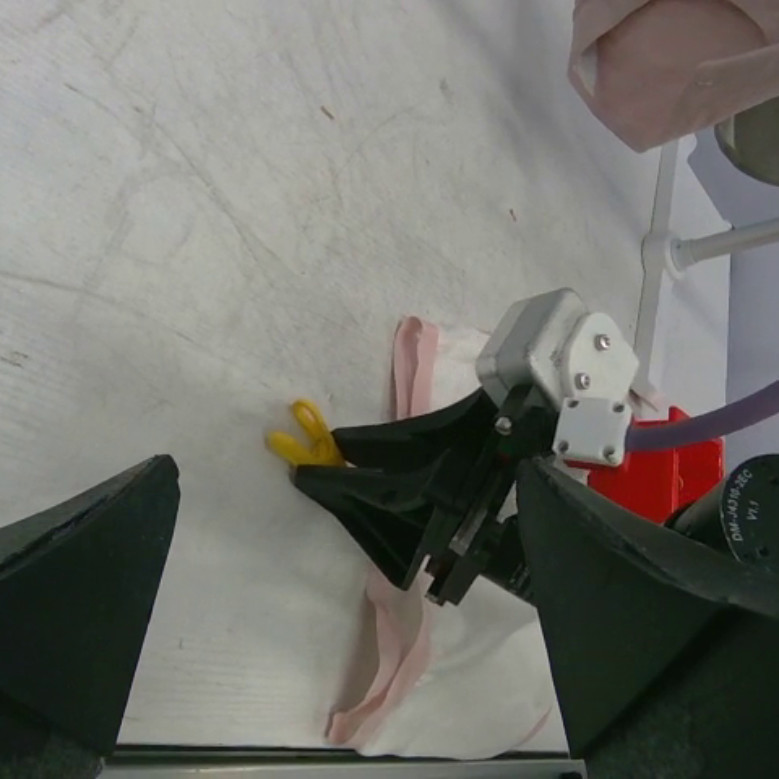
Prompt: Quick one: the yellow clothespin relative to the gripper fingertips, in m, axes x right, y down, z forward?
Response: (-0.023, 0.012, 0.193)

